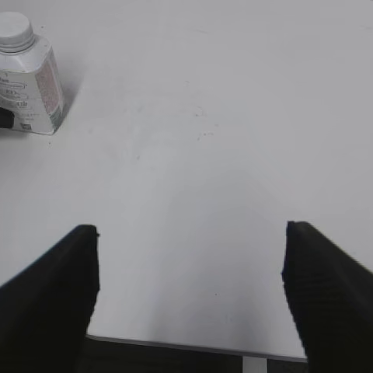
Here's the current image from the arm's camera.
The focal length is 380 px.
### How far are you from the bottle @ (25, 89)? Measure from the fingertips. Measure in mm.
About 334 mm

